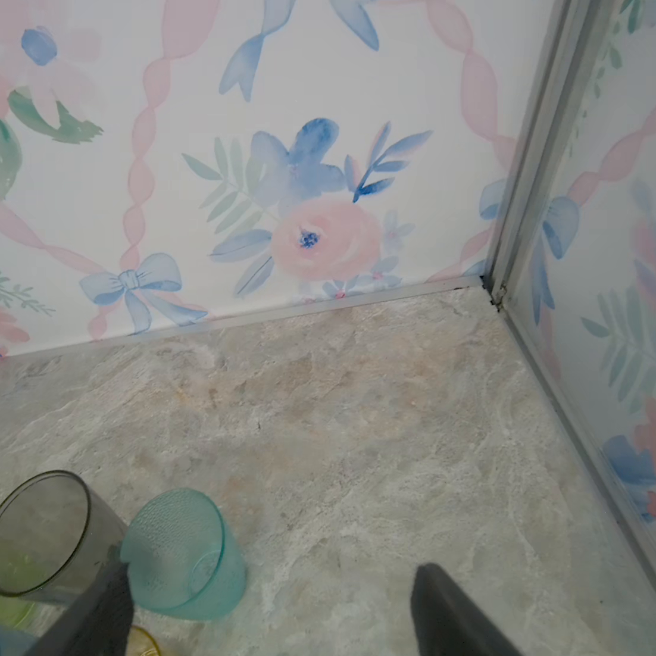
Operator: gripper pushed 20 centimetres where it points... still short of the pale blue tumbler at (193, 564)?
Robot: no
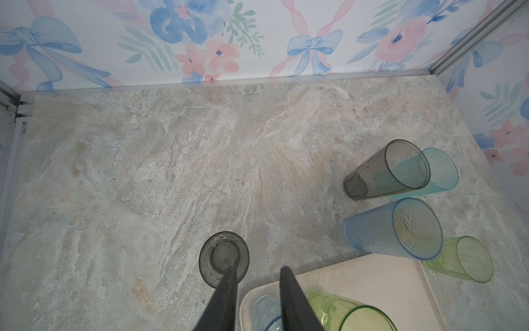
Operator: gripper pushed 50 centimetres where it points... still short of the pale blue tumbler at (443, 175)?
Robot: no
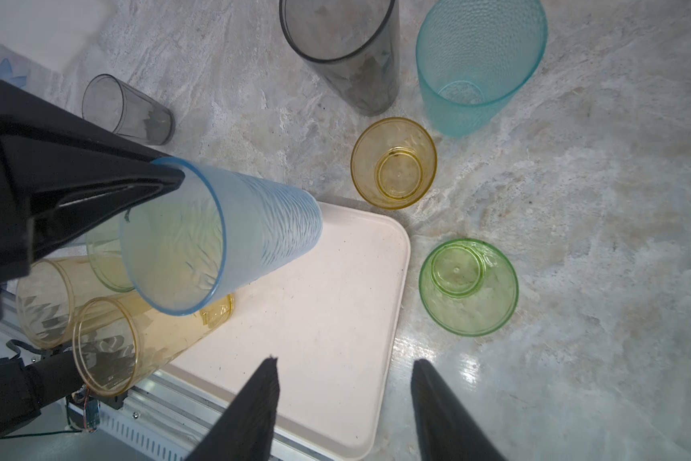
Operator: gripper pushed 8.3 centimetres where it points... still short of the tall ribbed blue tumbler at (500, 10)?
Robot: yes
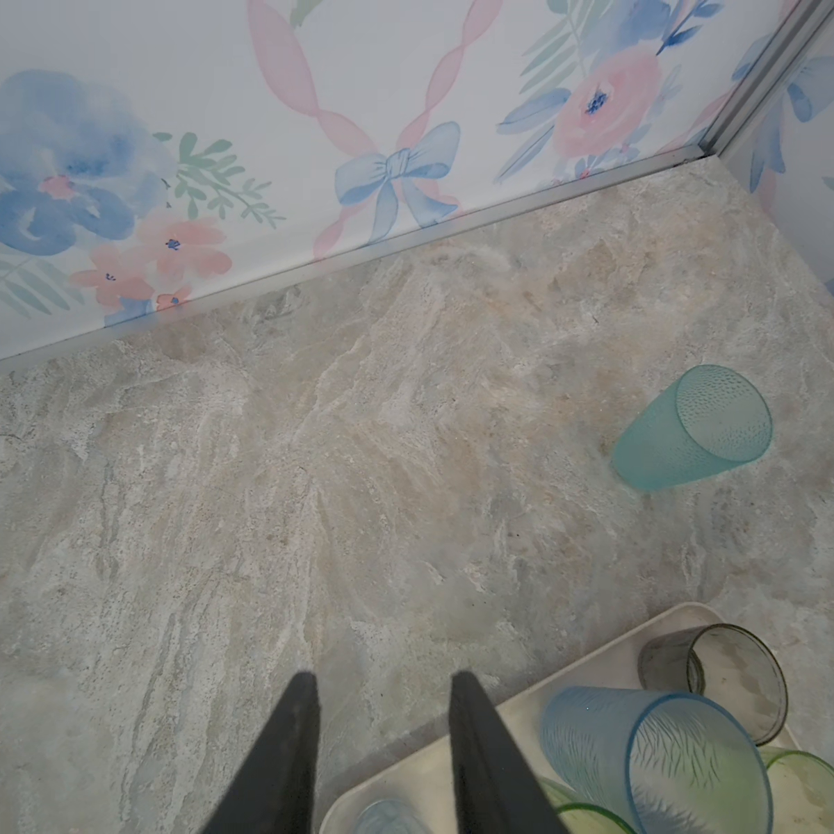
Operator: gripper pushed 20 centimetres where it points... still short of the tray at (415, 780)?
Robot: no
